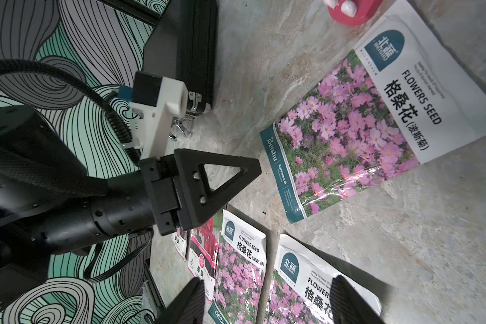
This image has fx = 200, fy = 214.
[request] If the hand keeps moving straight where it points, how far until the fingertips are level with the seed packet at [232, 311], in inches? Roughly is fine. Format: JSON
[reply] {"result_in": 4}
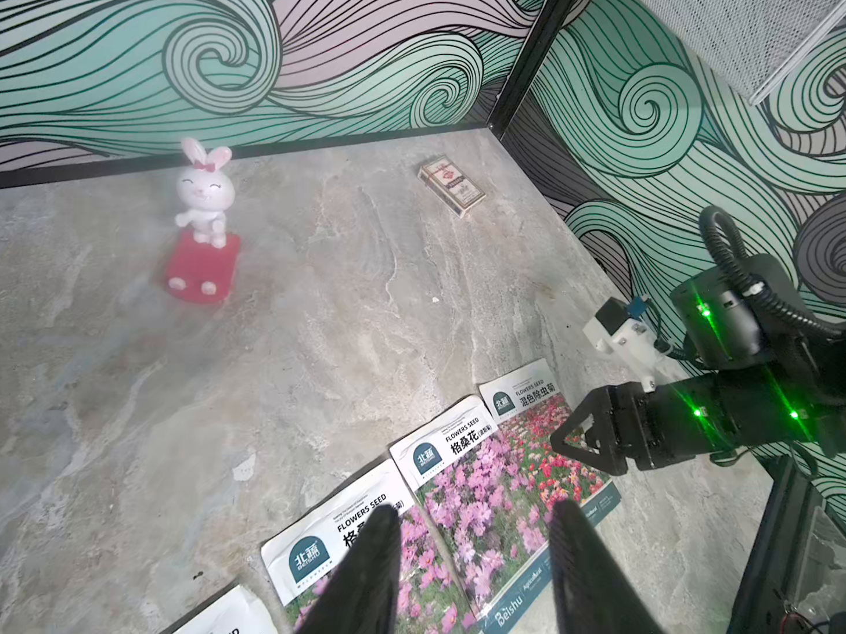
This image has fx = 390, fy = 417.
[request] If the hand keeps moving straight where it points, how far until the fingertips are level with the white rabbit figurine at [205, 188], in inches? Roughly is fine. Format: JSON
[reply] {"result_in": 11}
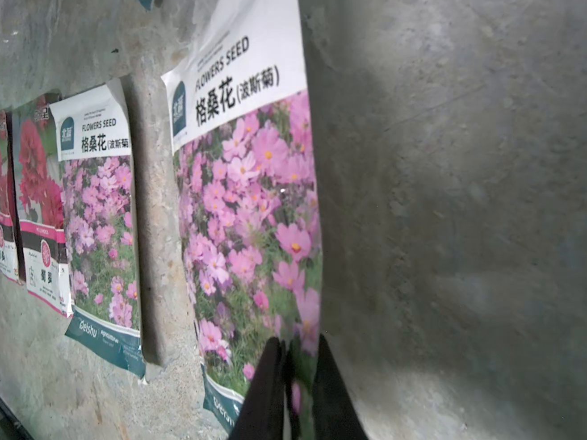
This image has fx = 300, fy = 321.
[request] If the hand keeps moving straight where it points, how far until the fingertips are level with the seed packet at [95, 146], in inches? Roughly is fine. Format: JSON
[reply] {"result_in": 5}
